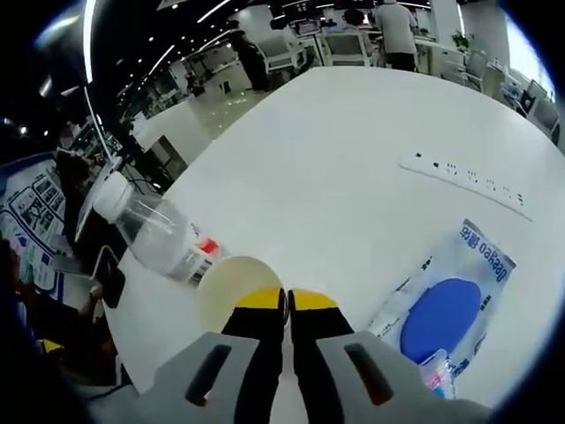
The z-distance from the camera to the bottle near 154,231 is 10.7 cm.
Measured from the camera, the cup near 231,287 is 13.2 cm away.
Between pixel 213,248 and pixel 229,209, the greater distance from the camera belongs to pixel 229,209.
